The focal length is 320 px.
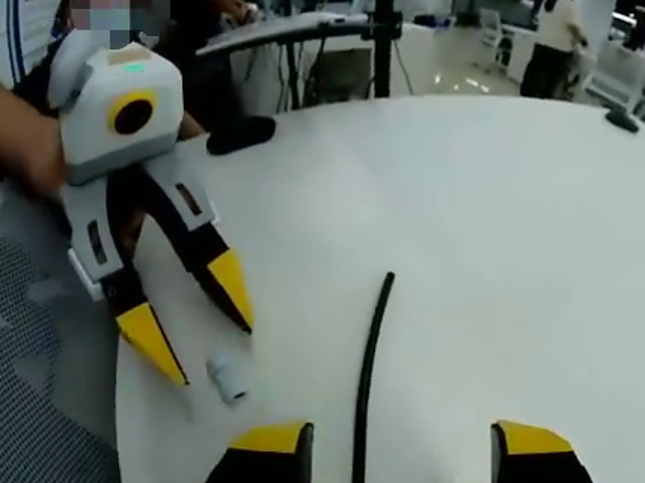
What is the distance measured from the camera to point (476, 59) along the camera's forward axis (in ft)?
11.767

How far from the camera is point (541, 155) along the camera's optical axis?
35.6 centimetres

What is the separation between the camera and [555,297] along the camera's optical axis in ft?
0.642

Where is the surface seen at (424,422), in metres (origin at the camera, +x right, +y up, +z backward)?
(0.054, -0.102, -0.152)

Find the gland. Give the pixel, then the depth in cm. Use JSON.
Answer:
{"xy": [228, 378], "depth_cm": 18.7}

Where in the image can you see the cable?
(371, 349)

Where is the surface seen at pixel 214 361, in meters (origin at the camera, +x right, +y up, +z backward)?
(-0.076, -0.078, -0.196)

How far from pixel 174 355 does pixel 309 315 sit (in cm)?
9.8

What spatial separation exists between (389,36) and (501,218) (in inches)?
18.88

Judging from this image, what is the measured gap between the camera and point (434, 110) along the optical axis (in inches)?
18.46

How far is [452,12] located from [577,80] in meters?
2.924

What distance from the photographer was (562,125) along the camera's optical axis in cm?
44.3

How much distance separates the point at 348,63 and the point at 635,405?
2.148 metres

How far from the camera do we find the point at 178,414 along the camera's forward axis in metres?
0.172

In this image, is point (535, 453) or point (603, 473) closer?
point (535, 453)

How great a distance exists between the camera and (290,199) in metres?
0.317

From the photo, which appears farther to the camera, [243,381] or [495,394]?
[243,381]

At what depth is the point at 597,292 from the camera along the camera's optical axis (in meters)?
0.190
